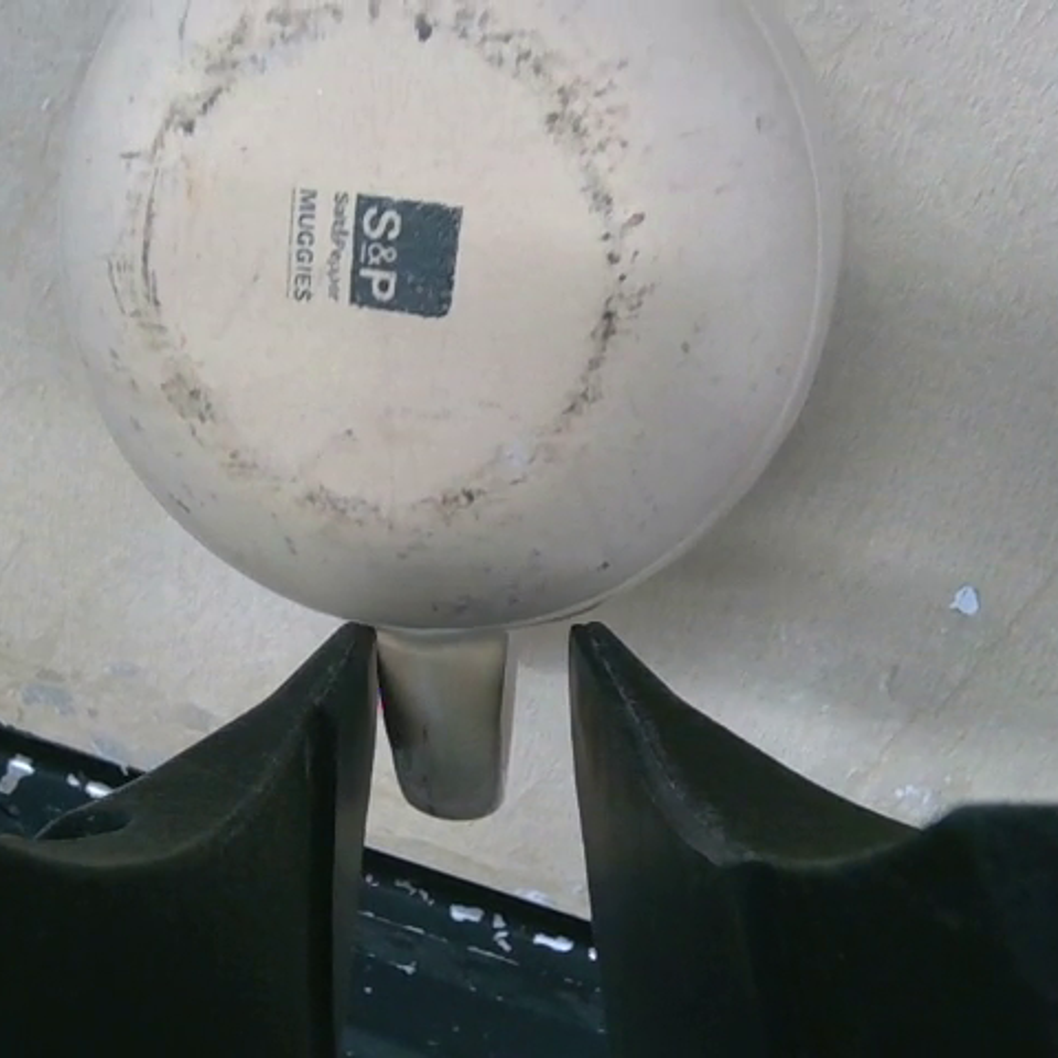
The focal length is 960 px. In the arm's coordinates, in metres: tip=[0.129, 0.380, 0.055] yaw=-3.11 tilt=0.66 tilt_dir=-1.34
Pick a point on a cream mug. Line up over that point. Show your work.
Cream mug: pixel (446, 287)
Spot straight below the gripper: (472, 642)
Error right in the image ≈ 0.007 m (measured parallel to the ground, though from here the point appears left of the landing spot)
Error up in the image ≈ 0.053 m
Image right, in the arm's axes = (cos(yaw), sin(yaw)) = (cos(-3.11), sin(-3.11)) = (-1.000, -0.032)
Image up, in the arm's axes = (-sin(yaw), cos(yaw)) = (0.032, -1.000)
Move = error right * image right + error up * image up = 0.007 * (-1.000, -0.032) + 0.053 * (0.032, -1.000) = (-0.005, -0.053) m
New position = tip + move = (0.129, 0.380) + (-0.005, -0.053) = (0.124, 0.327) m
Distance to move = sqrt((-0.005)^2 + (-0.053)^2) = 0.053 m
Lined up before the move (within 0.02 m)? 0.053 >= 0.02, so no
